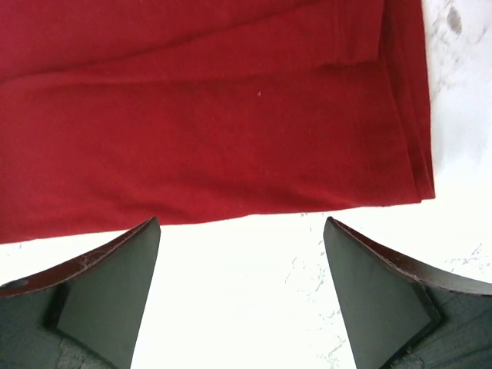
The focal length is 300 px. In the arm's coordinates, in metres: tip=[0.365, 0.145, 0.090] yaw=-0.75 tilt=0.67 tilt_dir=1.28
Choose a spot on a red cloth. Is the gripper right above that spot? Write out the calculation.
Red cloth: pixel (180, 111)
Where the gripper would land: (275, 187)
Offset right in the picture: about -0.072 m
Offset up in the picture: about 0.053 m
Picture right, in the arm's axes = (cos(yaw), sin(yaw)) = (cos(-0.75), sin(-0.75)) = (0.732, -0.682)
Picture up, in the arm's axes = (-sin(yaw), cos(yaw)) = (0.682, 0.732)
Move = offset right * picture right + offset up * picture up = -0.072 * (0.732, -0.682) + 0.053 * (0.682, 0.732) = (-0.017, 0.088) m
Target = tip + move = (0.365, 0.145) + (-0.017, 0.088) = (0.348, 0.233) m
Distance to move = sqrt((-0.017)^2 + 0.088^2) = 0.090 m
Lined up (within 0.02 m)? 0.090 >= 0.02, so no
